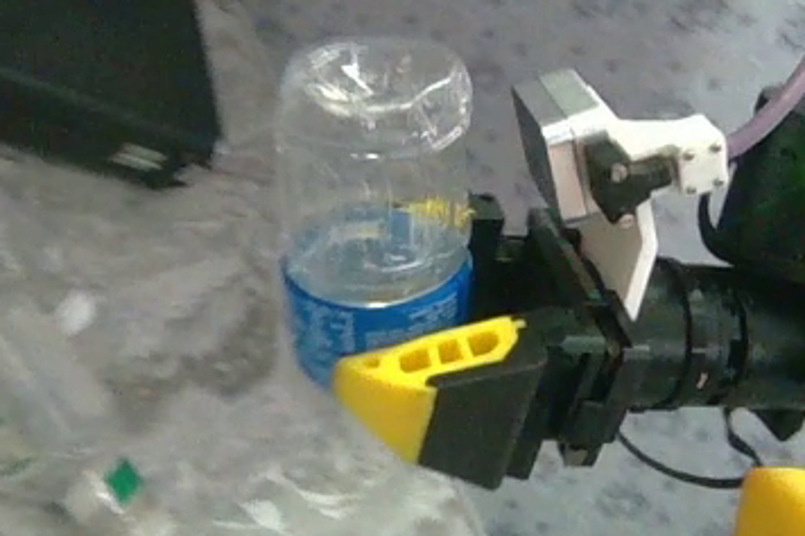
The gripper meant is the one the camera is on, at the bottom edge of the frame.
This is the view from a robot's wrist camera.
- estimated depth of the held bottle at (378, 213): 28.9 cm.
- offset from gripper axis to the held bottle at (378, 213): Right by 1.2 cm / down by 5.9 cm.
